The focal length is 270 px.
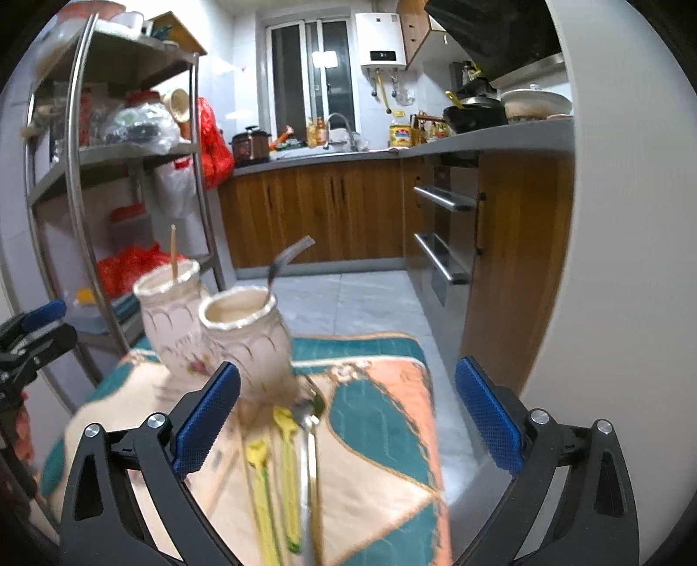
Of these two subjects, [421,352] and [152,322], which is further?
[421,352]

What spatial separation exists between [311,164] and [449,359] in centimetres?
131.5

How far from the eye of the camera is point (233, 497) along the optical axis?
15.2 centimetres

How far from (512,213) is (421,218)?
80.0 centimetres

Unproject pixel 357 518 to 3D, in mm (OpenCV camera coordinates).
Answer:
(5, 165, 139)

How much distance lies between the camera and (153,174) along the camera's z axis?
0.844 m

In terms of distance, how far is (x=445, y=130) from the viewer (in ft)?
5.018

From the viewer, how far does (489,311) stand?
1.817ft

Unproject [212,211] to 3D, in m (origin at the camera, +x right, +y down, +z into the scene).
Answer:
(-0.892, -0.502, 1.538)

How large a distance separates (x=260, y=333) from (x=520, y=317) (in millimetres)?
434

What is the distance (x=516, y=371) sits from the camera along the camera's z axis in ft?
1.391

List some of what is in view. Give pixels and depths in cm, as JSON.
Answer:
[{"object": "fork jar", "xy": [246, 340], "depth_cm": 22.2}, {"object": "chopstick jar", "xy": [172, 314], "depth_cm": 21.8}, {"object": "metal spoon", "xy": [312, 457], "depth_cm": 19.3}]

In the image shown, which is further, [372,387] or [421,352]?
[421,352]

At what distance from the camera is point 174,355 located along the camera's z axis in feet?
0.743

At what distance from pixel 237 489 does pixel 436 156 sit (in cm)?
101.5

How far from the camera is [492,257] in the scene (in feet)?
1.717

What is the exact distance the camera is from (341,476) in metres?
0.175

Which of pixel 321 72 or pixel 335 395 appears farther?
pixel 321 72
